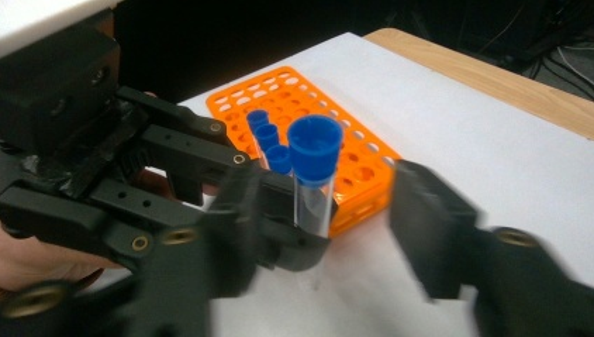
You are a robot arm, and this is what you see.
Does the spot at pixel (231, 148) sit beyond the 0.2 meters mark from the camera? no
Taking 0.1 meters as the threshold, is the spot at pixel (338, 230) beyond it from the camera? yes
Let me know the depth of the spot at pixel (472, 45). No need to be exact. Maybe 1.36 meters.
